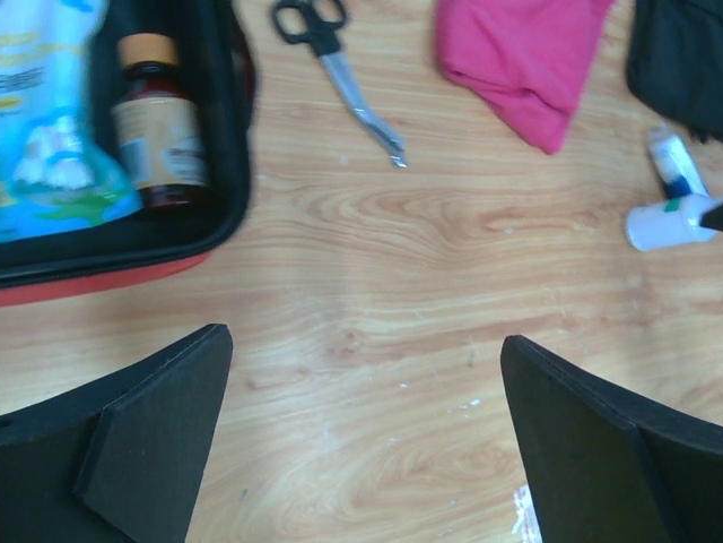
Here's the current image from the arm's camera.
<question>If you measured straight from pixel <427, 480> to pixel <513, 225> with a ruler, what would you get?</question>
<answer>226 mm</answer>
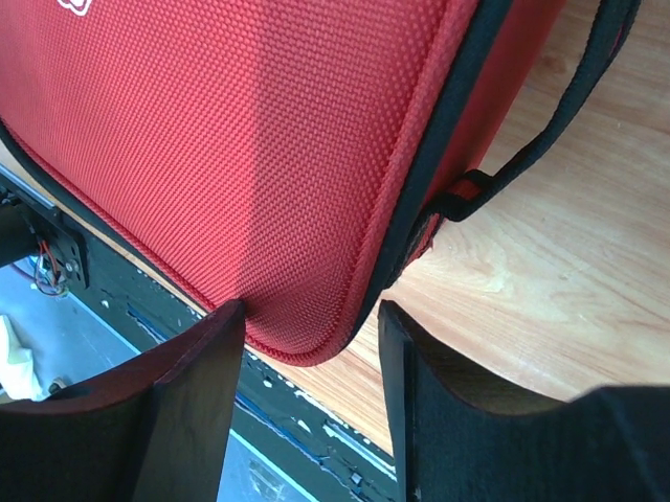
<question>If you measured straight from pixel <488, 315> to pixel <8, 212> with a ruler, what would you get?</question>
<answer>485 mm</answer>
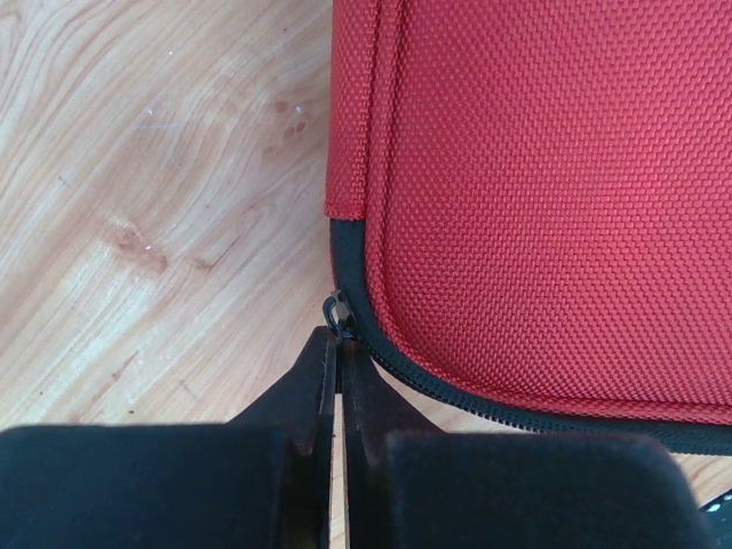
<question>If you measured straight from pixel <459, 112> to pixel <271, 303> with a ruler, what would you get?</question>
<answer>142 mm</answer>
